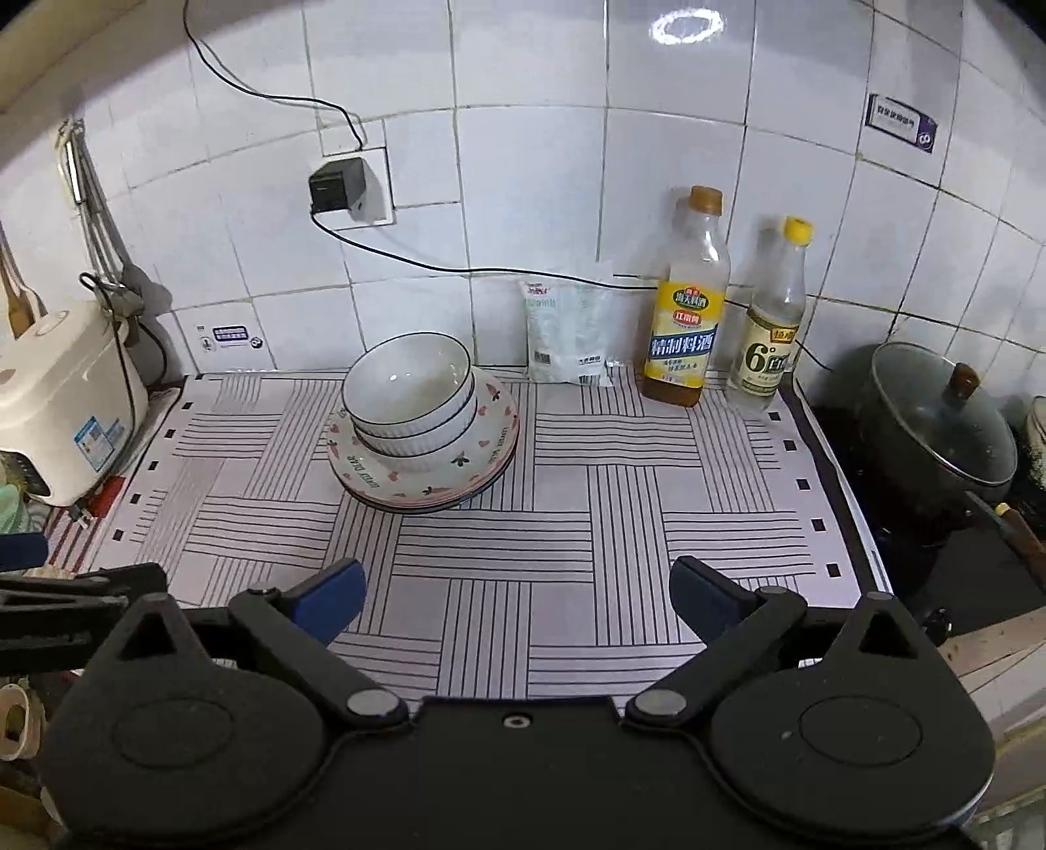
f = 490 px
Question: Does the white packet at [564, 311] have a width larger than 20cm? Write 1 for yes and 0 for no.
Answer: 0

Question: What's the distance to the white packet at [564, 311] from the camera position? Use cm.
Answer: 53.7cm

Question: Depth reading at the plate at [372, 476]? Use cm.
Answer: 47.8cm

